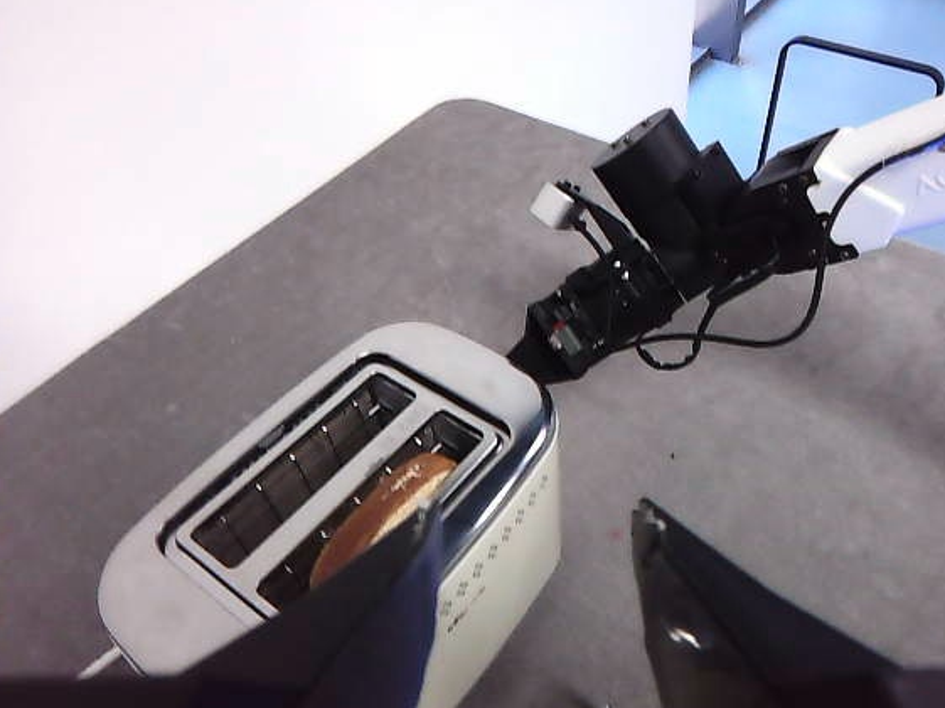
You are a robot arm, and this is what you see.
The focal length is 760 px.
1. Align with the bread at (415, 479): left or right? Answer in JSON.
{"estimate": "left"}
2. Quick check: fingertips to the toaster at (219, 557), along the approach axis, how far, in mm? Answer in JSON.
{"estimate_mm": 244}
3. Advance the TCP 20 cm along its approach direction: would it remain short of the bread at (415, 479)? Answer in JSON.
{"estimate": true}
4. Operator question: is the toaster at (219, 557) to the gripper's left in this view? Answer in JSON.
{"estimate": true}
